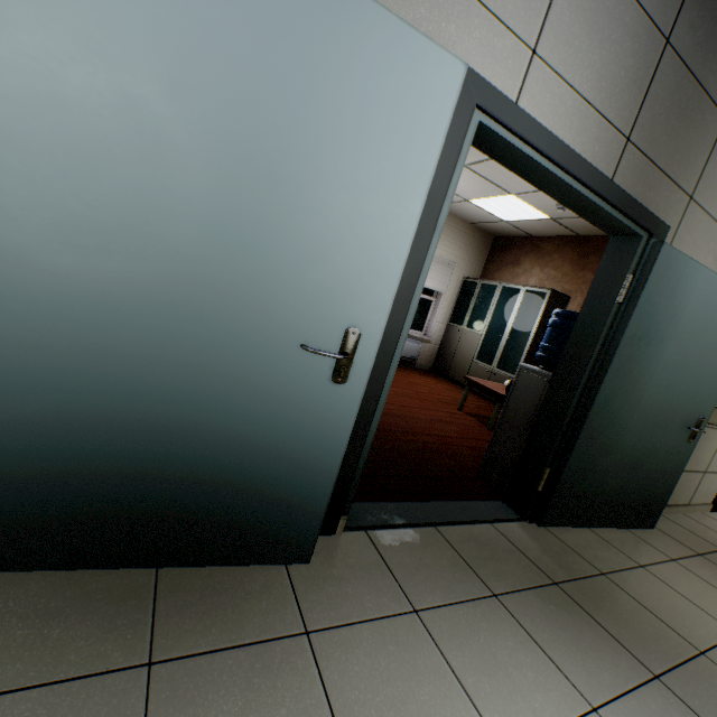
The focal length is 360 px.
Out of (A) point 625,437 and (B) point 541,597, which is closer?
(B) point 541,597

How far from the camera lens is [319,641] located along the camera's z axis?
1280 mm

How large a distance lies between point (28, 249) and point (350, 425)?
113 cm

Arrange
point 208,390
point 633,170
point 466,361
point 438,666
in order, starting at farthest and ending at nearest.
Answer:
point 466,361
point 633,170
point 438,666
point 208,390

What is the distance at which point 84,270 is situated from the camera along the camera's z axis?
1014 millimetres

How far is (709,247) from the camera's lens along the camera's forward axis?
2.60 metres

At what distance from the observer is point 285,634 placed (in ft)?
4.15

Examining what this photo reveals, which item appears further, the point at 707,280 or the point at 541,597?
the point at 707,280

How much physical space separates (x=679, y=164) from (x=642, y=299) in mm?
837

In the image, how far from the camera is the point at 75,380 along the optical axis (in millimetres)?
1079

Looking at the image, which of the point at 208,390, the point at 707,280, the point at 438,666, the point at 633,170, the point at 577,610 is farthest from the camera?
the point at 707,280

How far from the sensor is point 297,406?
1.35 metres

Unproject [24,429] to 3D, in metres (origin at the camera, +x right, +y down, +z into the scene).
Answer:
(-1.00, 0.21, 1.07)

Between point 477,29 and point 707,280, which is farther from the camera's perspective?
point 707,280

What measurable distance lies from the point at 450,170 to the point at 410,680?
6.41ft

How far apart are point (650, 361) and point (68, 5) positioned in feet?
10.7

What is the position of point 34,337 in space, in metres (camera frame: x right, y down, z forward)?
(-0.92, -0.06, 1.02)

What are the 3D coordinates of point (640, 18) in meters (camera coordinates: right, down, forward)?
(1.38, -1.66, 1.75)

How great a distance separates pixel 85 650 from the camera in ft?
3.42

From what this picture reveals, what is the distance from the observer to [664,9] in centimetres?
180

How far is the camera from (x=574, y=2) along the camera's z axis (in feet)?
5.17

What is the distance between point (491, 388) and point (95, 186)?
184 inches

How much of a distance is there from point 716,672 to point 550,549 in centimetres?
82
